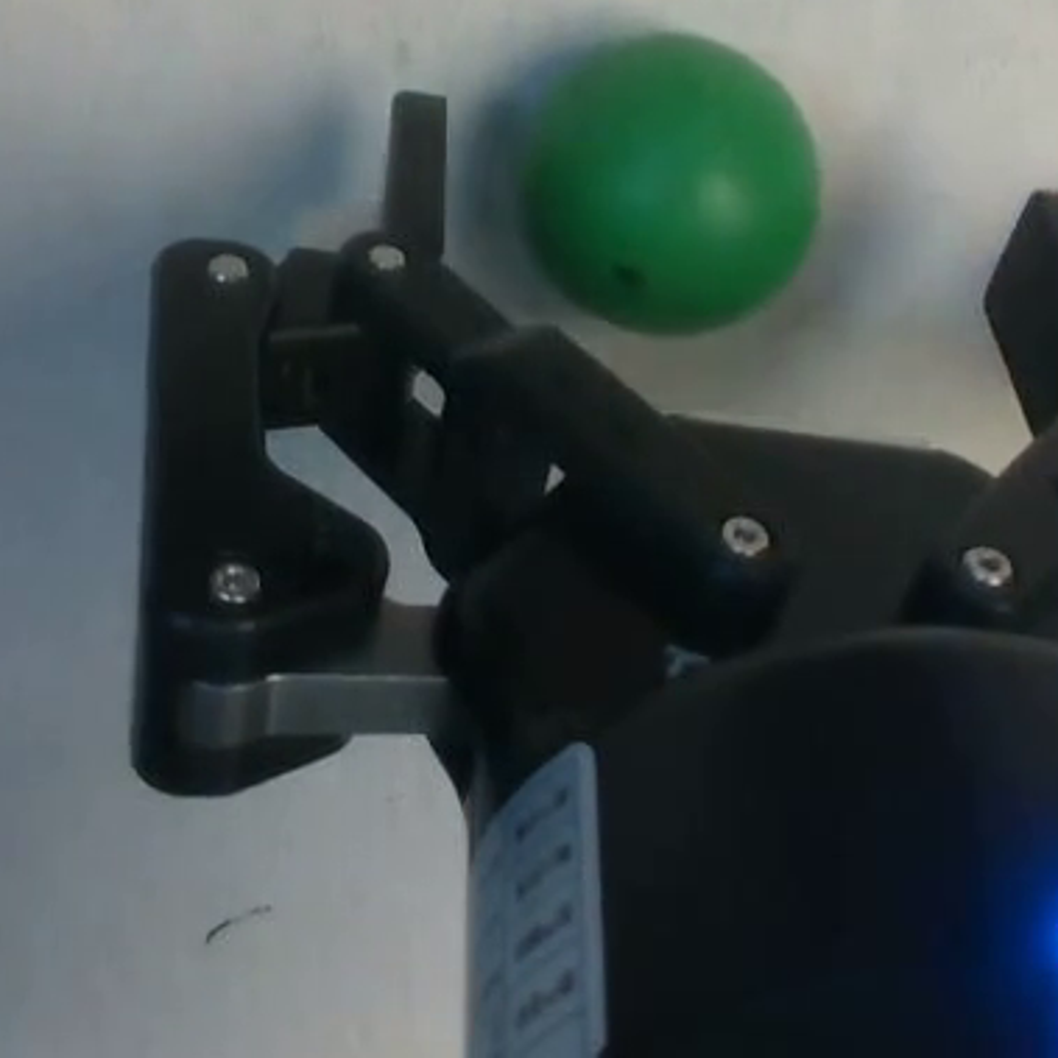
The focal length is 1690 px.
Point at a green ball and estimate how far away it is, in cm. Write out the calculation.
Pixel: (668, 177)
Endpoints: (517, 182), (819, 182)
Span in pixels = 819 - 517 = 302 px
Actual span ≈ 4.2 cm
Distance = focal length × actual span / span in pixels = 1690 × 4.2 / 302 = 23.5 cm
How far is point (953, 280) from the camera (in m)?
0.286
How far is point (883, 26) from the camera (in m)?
0.260
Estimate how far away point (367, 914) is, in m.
0.348
